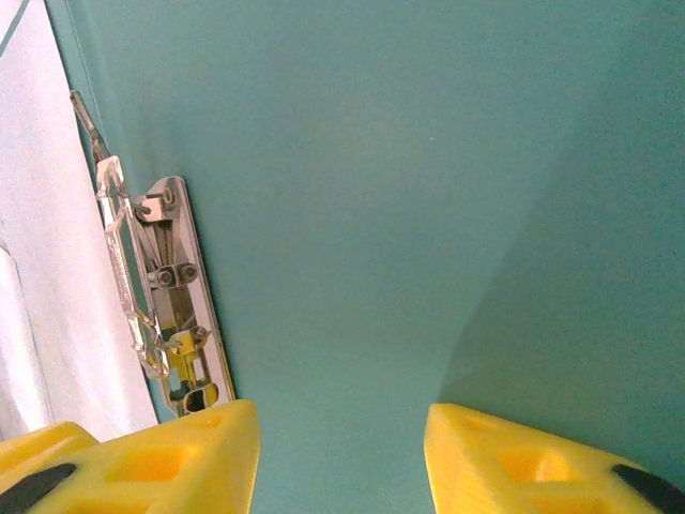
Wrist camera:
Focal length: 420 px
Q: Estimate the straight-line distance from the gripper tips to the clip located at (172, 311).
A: 7.8 centimetres
